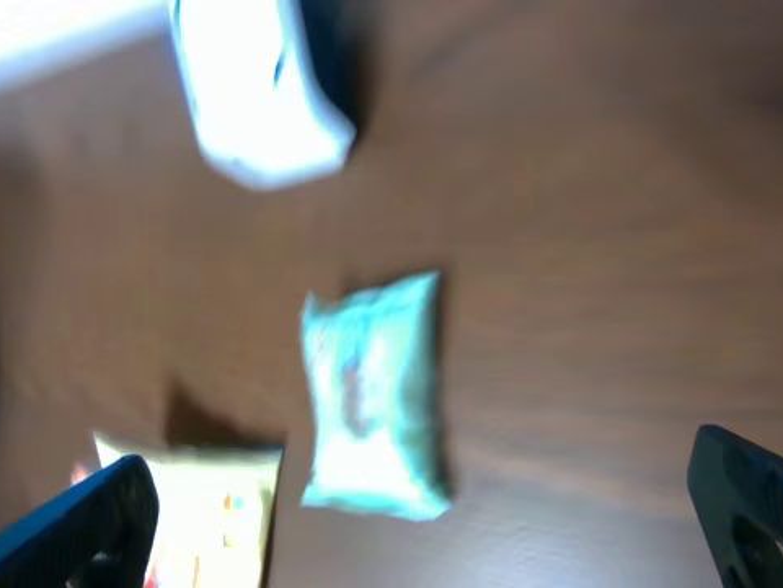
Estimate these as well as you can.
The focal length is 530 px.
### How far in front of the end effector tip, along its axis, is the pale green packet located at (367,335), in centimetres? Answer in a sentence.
The axial distance from the jaws to the pale green packet located at (367,335) is 19.0cm.

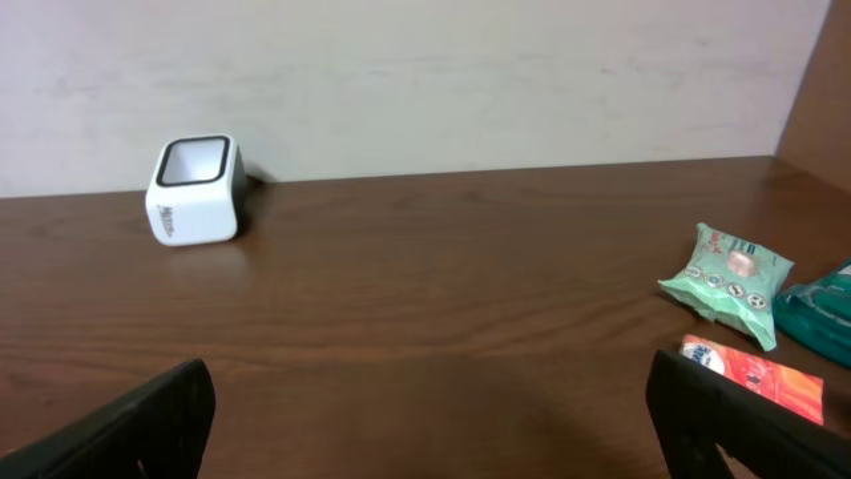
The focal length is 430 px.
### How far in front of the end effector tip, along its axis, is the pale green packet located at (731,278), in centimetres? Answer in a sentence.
The axial distance from the jaws to the pale green packet located at (731,278) is 22.5cm.

